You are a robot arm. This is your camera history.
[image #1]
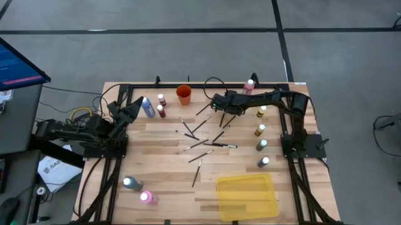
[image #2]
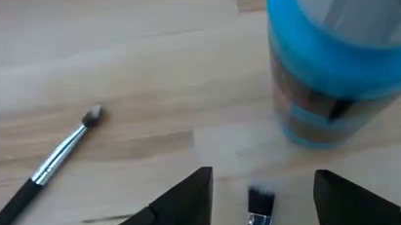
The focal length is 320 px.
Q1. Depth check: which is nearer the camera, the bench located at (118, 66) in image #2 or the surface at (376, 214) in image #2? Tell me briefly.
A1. I'd say the surface at (376, 214) in image #2.

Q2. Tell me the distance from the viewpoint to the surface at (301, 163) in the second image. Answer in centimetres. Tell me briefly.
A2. I'd estimate 11.8cm.

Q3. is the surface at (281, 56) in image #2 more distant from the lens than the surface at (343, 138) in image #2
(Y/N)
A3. N

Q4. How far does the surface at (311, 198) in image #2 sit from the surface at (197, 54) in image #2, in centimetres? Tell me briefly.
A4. approx 7.6cm

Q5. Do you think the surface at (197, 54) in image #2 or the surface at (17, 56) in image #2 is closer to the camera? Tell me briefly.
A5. The surface at (197, 54) in image #2 is closer to the camera.

